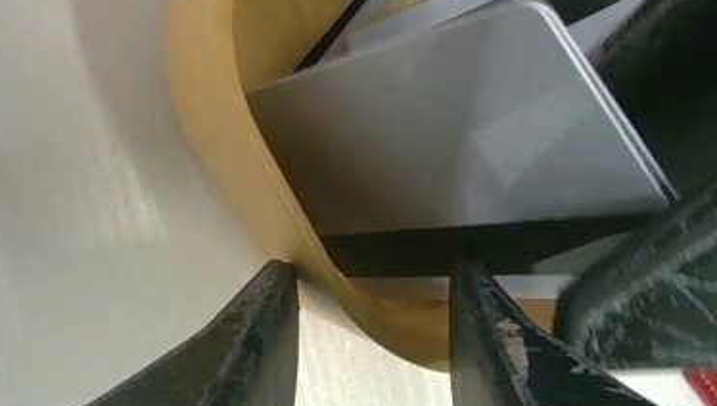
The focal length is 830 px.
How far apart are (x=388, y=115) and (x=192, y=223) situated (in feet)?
0.19

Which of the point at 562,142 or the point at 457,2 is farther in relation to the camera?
the point at 457,2

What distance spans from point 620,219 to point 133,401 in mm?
69

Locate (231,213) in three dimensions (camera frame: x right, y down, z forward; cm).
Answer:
(-2.6, 0.2, 17.1)

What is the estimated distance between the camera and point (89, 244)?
0.522 ft

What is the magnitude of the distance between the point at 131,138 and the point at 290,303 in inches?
2.23

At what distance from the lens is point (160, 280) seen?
166 mm

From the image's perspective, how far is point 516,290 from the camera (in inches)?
5.37

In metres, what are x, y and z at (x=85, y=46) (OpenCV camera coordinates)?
(-0.052, -0.030, 0.157)

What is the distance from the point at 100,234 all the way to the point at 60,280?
0.01 m

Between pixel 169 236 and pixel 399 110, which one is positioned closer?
pixel 399 110

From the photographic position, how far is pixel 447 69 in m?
0.12

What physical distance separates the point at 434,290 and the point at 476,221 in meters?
0.02

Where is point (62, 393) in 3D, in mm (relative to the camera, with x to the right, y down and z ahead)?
(-56, 36, 158)

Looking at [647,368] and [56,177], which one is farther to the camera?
[56,177]

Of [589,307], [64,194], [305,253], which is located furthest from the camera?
[64,194]

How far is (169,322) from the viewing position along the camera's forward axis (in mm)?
167

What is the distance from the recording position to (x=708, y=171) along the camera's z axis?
143mm

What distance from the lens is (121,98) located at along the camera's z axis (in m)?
0.16

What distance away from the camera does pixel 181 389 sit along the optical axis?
0.292ft

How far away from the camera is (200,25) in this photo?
0.432ft

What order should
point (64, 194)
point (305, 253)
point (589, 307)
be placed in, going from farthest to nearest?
point (64, 194), point (305, 253), point (589, 307)

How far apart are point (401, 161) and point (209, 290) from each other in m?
0.06
